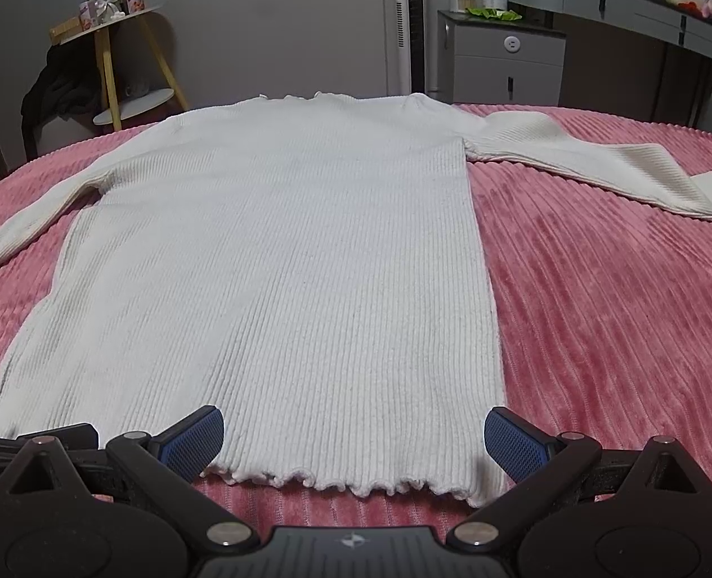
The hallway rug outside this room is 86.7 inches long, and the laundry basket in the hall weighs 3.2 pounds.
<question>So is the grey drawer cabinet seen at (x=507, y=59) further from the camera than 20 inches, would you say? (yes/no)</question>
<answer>Yes</answer>
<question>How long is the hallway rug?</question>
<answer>86.7 inches</answer>
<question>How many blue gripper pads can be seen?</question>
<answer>Two</answer>
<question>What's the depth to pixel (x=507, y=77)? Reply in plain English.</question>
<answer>Seen from the camera, pixel (x=507, y=77) lies at a depth of 48.9 inches.</answer>
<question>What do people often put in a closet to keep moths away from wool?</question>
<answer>Cedar blocks or mothballs</answer>
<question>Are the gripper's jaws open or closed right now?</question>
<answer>Open</answer>
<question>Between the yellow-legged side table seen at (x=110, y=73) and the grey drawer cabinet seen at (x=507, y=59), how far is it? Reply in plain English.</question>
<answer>In the real scene, the grey drawer cabinet seen at (x=507, y=59) and the yellow-legged side table seen at (x=110, y=73) are separated by 57.3 inches, point to point.</answer>
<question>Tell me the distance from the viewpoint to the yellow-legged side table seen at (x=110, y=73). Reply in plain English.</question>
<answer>The camera sees the yellow-legged side table seen at (x=110, y=73) at a depth of 50.0 inches.</answer>
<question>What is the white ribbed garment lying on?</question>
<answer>A pink ribbed blanket</answer>
